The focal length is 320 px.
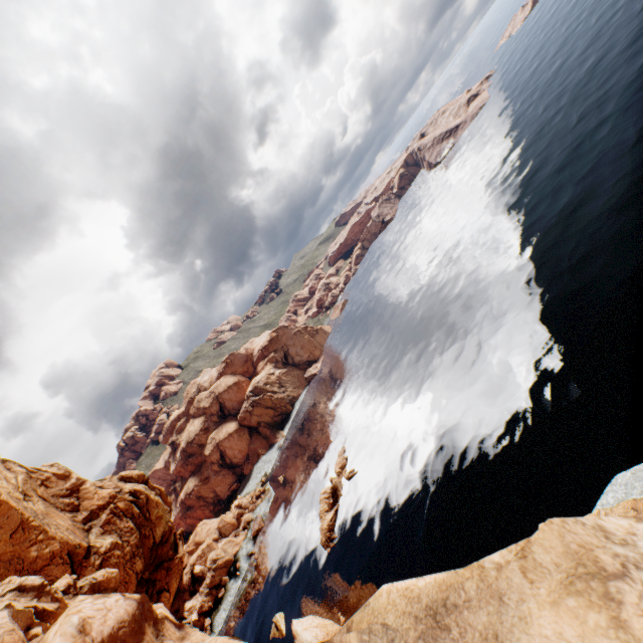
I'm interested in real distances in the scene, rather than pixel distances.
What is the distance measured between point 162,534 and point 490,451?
150 feet

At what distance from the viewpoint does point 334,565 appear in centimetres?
4500

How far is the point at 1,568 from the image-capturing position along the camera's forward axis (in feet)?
94.5

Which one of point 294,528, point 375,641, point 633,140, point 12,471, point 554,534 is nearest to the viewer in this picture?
point 554,534

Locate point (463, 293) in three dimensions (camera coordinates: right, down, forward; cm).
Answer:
(2518, -489, 5694)

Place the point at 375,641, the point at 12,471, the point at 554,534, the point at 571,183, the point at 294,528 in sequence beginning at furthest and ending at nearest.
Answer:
the point at 294,528
the point at 571,183
the point at 12,471
the point at 375,641
the point at 554,534

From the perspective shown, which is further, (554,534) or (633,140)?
(633,140)

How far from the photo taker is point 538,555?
13.3 ft

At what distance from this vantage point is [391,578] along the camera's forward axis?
117 ft

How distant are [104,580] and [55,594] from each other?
27.3 ft

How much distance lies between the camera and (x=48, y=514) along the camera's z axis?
35.1m

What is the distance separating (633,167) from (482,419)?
3630 centimetres

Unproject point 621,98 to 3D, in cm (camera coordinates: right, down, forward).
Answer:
(4658, -3457, 4994)

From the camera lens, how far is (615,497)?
75.1 feet

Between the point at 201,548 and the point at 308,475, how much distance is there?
32.5m

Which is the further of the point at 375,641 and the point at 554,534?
the point at 375,641

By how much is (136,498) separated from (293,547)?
28.9 metres

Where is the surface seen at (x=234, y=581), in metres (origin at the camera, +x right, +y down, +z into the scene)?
(-18.50, 55.28, 68.44)

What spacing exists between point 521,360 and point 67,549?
53.5m

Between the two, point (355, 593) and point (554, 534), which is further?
point (355, 593)

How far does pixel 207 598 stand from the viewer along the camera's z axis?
223 ft

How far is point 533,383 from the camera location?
3416 cm

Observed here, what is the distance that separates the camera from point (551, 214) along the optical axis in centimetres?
4844
